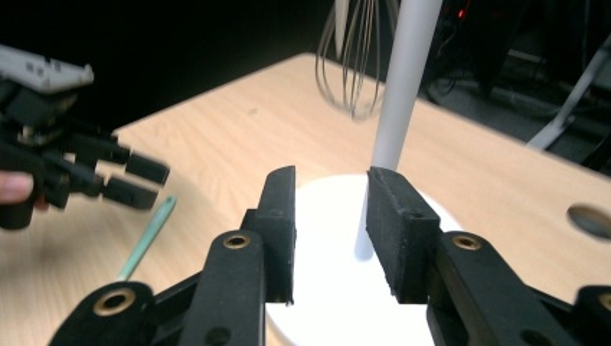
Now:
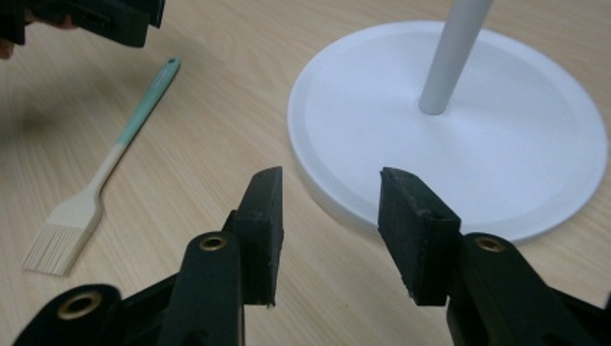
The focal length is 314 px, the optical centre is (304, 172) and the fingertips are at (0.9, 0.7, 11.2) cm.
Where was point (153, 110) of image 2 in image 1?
[152, 242]
